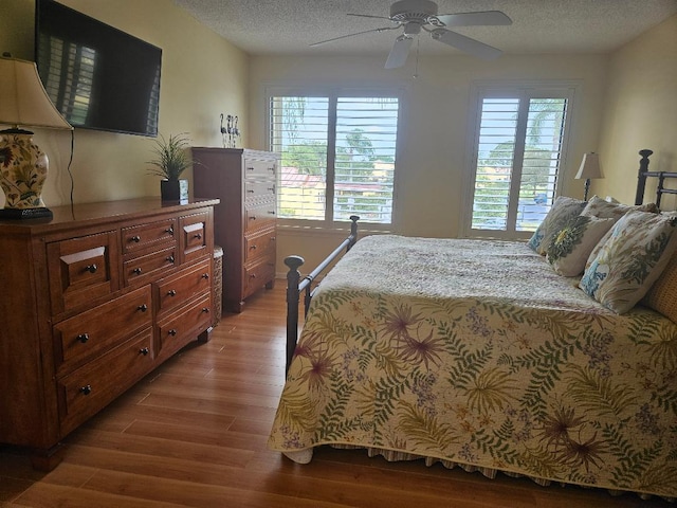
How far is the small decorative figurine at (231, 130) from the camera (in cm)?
460.2
